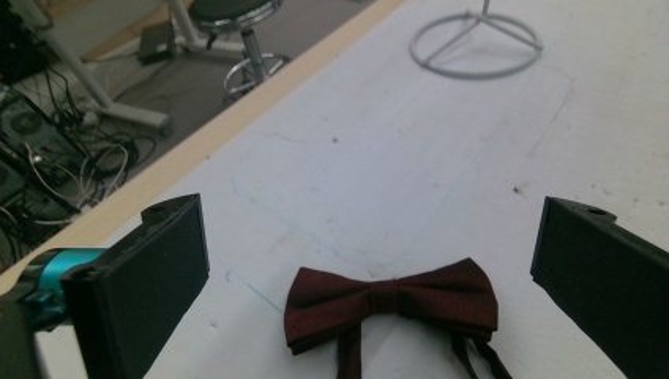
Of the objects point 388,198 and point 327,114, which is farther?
point 327,114

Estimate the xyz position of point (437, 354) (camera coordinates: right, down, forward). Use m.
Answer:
(0.058, 0.093, 0.193)

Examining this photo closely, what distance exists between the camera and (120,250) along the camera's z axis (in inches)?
2.42

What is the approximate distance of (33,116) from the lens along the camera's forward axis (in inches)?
48.45

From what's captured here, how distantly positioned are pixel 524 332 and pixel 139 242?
0.206 meters

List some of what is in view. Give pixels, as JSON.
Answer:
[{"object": "dark red bow tie", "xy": [393, 305]}]

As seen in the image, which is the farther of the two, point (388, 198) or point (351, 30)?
point (351, 30)

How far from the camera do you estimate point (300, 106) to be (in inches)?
14.11

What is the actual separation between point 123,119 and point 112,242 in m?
1.484

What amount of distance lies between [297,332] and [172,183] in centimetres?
20.9

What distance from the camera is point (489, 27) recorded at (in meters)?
0.402

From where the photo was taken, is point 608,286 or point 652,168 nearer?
point 608,286

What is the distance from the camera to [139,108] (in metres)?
1.611

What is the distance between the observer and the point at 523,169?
26.4 centimetres

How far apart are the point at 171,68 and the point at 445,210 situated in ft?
6.370

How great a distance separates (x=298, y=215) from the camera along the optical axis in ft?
0.885

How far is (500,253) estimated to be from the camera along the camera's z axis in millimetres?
224

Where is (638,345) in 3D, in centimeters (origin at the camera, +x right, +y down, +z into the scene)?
(5.8, 3.0, 6.5)
